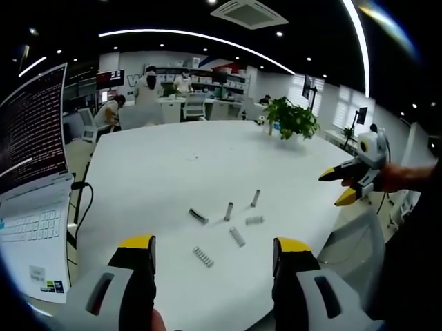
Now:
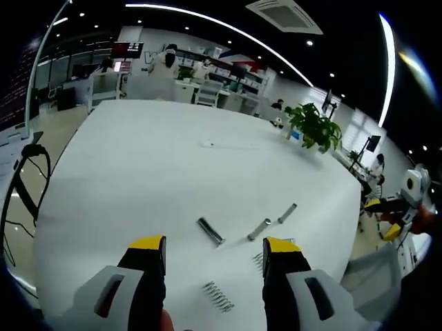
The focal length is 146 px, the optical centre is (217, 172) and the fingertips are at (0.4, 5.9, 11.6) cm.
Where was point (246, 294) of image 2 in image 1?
[225, 254]
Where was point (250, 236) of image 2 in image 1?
[225, 218]
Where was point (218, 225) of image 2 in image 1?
[203, 211]
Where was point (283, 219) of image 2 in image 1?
[254, 203]
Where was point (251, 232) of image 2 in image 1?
[225, 215]
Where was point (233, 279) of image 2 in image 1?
[214, 245]
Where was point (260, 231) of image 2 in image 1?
[230, 213]
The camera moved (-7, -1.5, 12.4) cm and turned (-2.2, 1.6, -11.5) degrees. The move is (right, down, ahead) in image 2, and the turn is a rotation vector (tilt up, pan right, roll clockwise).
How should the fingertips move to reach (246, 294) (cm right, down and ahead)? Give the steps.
Match in image 1: (225, 254)
Lens distortion: too large to triangulate
Depth by eye ≈ 15.9 cm
Right of the camera ≈ 4.4 cm
Down from the camera ≈ 18.3 cm
Offset = (right, down, depth) - fingertips = (4.4, 18.3, 15.9) - (0.4, 5.9, 11.6) = (4.0, 12.4, 4.3) cm
If I closed now, would that point be between the fingertips? no
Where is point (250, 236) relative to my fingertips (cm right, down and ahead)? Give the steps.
Match in image 1: (225, 218)
Lens distortion: small
With the camera's turn undone = (225, 218) rotated by (2.2, -1.6, 11.5) degrees = (212, 212)
Disparity in x = 212 - 250 = -38 px
Pixels from centre = 212 - 217 = -5 px
Depth = (focal length · move right - pixels from centre · move ahead) / disparity = (146 · (-7) - (-5) · 12.4) / (-38) = (-1022 - (-62)) / (-38) = -960 / (-38) = 25.3 cm
Right of the camera ≈ 6.2 cm
Down from the camera ≈ 12.3 cm
Offset = (right, down, depth) - fingertips = (6.2, 12.3, 25.3) - (0.4, 5.9, 11.6) = (5.8, 6.4, 13.7) cm
If I closed now, would that point be between the fingertips? no
